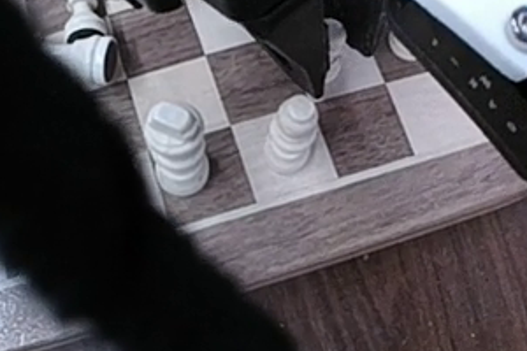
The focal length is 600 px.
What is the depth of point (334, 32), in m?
0.205
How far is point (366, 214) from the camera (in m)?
0.203
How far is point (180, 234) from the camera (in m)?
0.206
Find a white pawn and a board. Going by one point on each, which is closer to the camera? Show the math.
White pawn: at (174, 127), depth ≈ 15.5 cm
Board: at (404, 167), depth ≈ 20.6 cm
Comparison: 15.5 < 20.6
Answer: white pawn
